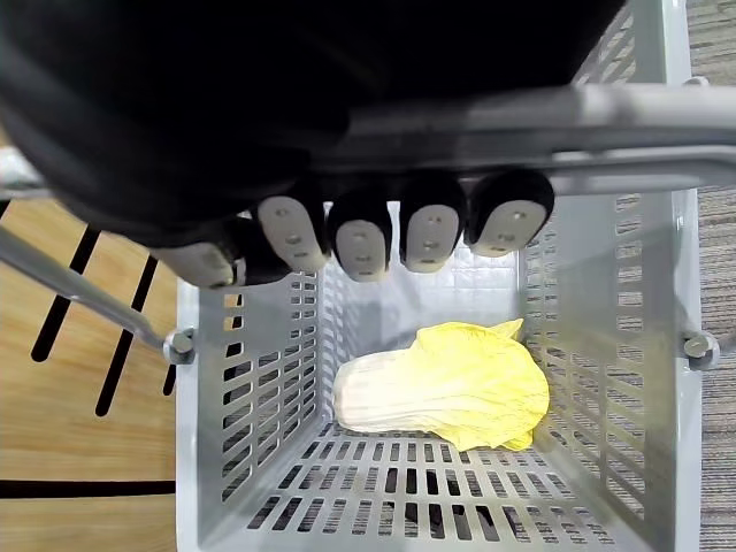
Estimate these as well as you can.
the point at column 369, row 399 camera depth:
327 mm.
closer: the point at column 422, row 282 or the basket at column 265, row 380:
The basket at column 265, row 380.
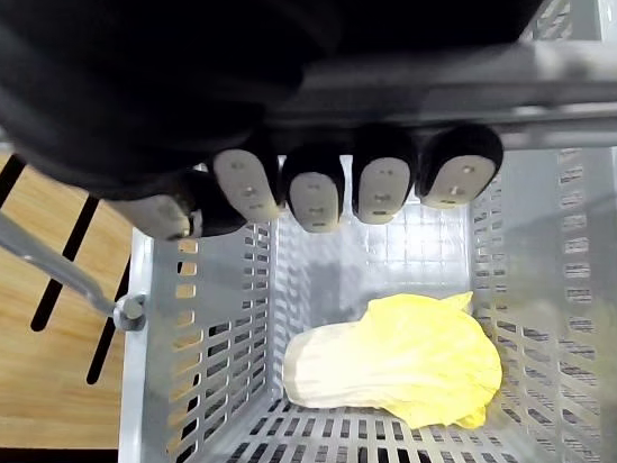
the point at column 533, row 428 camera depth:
240 mm.
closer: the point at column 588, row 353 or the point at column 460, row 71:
The point at column 460, row 71.
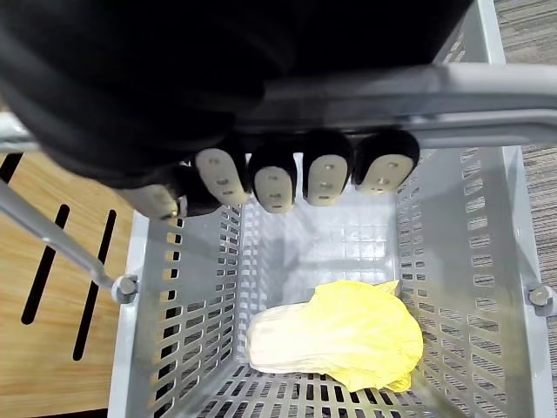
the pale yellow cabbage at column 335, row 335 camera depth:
278 mm.
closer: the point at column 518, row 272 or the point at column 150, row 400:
The point at column 518, row 272.
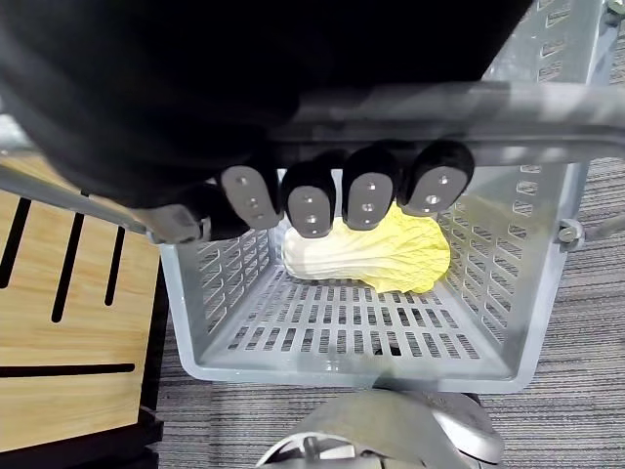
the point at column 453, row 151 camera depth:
73 mm.
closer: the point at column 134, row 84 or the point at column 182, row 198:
The point at column 134, row 84.
